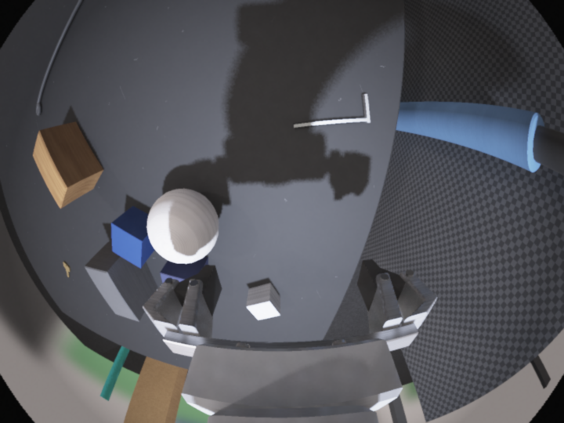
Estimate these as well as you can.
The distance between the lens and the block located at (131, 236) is 13.8 cm.
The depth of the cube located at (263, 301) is 18.3 cm.
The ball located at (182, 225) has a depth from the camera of 11.6 cm.
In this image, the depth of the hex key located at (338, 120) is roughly 13.2 cm.
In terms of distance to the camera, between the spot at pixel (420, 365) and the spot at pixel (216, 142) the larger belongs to the spot at pixel (420, 365).
